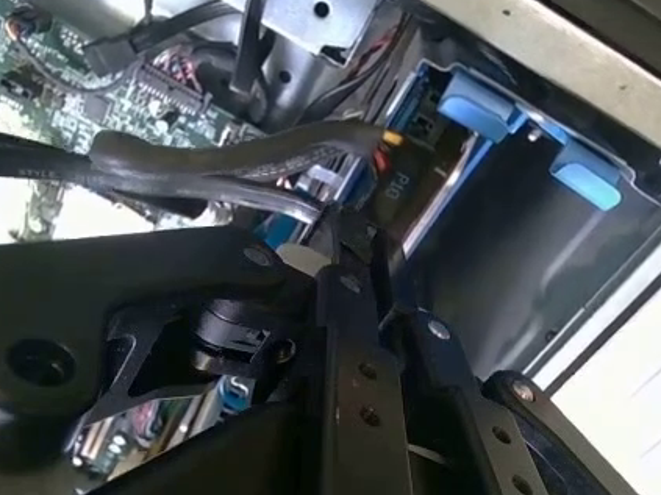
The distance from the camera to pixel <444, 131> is 14.9 centimeters.
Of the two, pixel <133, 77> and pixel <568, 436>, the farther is pixel <133, 77>.
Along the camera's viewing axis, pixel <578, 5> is 11.6 centimeters out.
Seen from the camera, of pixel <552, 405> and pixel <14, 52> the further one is pixel <14, 52>.
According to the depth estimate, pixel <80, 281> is 8.3 centimeters from the camera.
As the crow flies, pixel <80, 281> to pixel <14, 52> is 25.2 centimeters.
